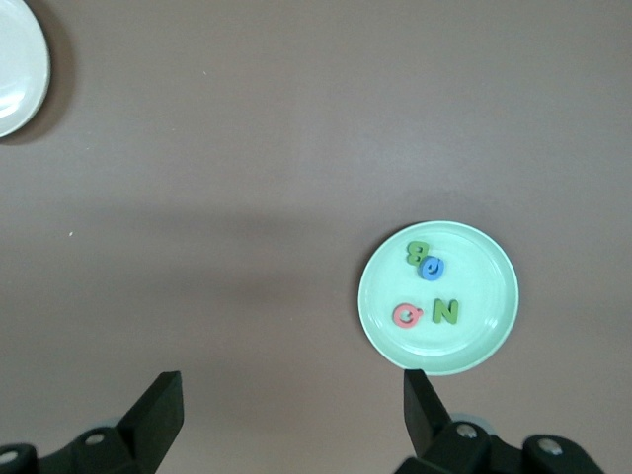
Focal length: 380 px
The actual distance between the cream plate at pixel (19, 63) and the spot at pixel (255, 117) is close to 0.302 m.
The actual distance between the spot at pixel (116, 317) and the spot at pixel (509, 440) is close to 0.567 m.
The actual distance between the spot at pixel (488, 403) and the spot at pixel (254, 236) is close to 0.387 m.
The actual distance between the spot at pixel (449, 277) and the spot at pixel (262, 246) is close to 0.247 m.
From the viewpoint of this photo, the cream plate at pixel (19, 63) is 0.475 m away.
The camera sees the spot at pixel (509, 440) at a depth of 0.519 m.
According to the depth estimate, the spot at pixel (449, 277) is 0.492 m from the camera.
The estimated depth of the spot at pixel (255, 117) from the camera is 0.481 m.
